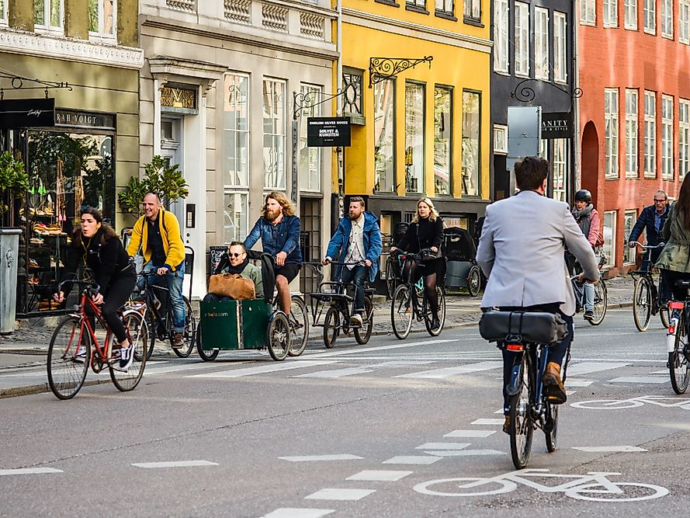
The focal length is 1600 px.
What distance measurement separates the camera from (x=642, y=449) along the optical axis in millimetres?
10041

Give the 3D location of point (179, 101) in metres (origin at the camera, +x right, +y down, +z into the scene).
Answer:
(-2.77, -2.64, 26.93)

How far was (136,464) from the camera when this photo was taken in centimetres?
954

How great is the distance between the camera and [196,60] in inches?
1055

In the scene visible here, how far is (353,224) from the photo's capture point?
19937 millimetres

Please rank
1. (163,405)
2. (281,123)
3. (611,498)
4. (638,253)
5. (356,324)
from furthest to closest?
(638,253)
(281,123)
(356,324)
(163,405)
(611,498)

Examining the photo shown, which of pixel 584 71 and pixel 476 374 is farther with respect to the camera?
pixel 584 71

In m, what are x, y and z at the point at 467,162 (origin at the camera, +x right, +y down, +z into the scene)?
(2.86, -2.25, 37.42)

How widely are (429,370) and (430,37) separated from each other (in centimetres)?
2030

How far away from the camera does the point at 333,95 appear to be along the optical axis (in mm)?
31299

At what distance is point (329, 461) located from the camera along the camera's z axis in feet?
31.5

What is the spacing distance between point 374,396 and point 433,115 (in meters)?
22.6

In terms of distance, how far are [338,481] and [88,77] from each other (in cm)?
1657

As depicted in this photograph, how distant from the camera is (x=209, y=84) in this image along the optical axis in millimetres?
27315

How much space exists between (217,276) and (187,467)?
26.6 feet

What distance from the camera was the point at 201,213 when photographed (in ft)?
90.0

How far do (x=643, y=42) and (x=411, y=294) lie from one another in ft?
93.5

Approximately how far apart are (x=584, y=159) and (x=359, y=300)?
2671 cm

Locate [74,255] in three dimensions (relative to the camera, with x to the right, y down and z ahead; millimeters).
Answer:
(-3894, -45, 23155)

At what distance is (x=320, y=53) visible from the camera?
3099 centimetres

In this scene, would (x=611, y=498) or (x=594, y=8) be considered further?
(x=594, y=8)

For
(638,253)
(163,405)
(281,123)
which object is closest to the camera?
(163,405)
